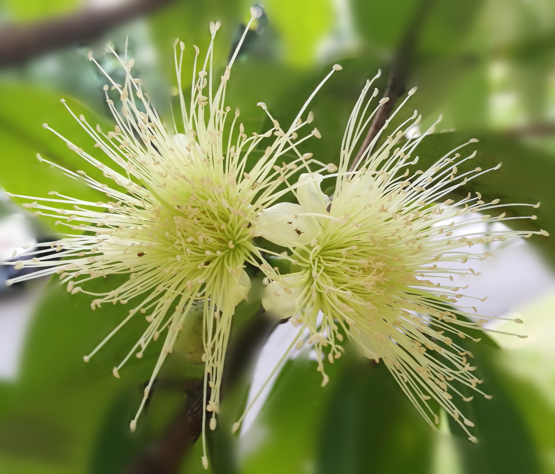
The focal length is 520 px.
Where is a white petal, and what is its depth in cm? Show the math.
Pixel: (287, 225)
Edge pixels: (256, 221), (321, 230)
Size in pixels = √((321 - 256)² + (230 - 221)²) = 66 px
Physical size ≈ 1.2 cm
Depth = focal length · physical size / size in pixels = 520 · 1.2 / 66 = 9.5 cm
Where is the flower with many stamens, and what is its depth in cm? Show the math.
Pixel: (388, 264)
Edge pixels: (366, 84), (433, 425)
Size in pixels = √((433 - 366)² + (425 - 84)²) = 348 px
Physical size ≈ 6.9 cm
Depth = focal length · physical size / size in pixels = 520 · 6.9 / 348 = 10.3 cm
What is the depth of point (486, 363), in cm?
13.8
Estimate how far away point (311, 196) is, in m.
0.097
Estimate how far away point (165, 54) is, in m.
0.140
